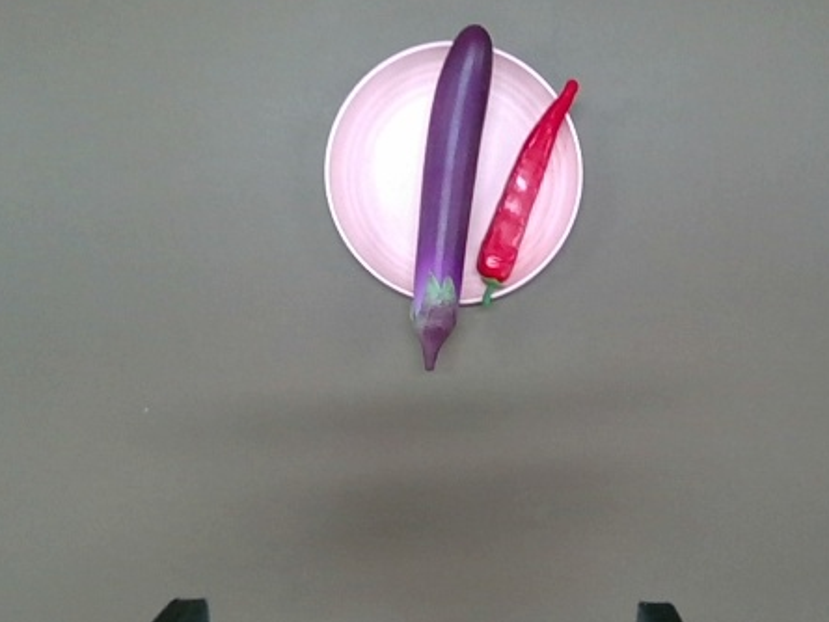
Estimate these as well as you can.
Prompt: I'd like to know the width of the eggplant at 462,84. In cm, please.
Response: 3.8 centimeters

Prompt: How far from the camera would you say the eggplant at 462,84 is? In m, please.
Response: 0.523 meters

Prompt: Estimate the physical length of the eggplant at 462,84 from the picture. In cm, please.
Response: 24.8 centimeters

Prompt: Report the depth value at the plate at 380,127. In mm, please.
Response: 573 millimeters

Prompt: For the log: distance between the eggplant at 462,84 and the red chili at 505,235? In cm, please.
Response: 11.5 centimeters

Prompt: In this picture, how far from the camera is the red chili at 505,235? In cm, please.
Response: 56.0 centimeters

